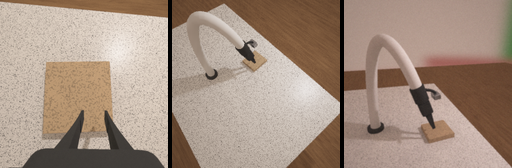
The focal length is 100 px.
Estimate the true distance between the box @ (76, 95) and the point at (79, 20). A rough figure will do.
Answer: 19 centimetres or so.
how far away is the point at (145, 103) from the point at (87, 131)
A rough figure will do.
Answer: ~14 centimetres
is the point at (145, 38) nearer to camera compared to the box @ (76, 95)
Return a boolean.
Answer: False
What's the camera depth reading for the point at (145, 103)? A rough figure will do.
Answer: 20 centimetres, roughly.
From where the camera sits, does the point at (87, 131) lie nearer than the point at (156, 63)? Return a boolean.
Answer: True
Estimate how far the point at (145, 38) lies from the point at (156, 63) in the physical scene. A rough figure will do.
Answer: About 7 centimetres, straight-line.
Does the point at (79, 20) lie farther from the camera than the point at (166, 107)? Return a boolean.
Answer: True
